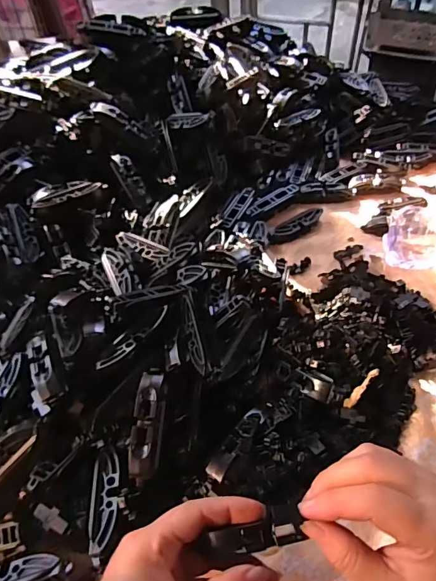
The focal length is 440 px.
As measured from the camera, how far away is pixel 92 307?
0.364 meters

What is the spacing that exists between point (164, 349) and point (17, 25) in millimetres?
2522

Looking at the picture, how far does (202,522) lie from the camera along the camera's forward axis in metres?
0.229

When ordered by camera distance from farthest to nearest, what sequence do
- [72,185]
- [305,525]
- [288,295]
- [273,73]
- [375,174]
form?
1. [273,73]
2. [375,174]
3. [72,185]
4. [288,295]
5. [305,525]

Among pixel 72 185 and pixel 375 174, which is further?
pixel 375 174

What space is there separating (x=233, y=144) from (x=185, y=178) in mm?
77

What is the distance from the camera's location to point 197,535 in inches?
8.95

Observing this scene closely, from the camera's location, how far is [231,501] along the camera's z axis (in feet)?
0.783

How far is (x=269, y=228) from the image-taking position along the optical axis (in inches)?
20.01

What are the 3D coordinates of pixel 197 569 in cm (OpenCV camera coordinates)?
(-1.2, 16.3, 23.5)

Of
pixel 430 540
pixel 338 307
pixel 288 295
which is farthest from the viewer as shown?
pixel 288 295

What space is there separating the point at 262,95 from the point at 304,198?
0.170 m

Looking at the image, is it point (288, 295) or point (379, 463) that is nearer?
point (379, 463)

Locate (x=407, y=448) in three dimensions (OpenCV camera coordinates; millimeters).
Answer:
(150, 124, 320)

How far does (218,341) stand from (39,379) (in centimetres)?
13.2

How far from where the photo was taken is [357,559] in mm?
210

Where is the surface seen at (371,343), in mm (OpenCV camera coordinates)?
(132, 46, 362)

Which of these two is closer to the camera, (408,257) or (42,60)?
(408,257)

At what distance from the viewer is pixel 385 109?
2.149 ft

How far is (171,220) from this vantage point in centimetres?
48.7

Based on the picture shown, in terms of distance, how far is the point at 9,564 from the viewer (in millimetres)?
261

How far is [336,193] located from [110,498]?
0.442m

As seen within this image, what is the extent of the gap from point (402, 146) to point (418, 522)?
1.845 ft
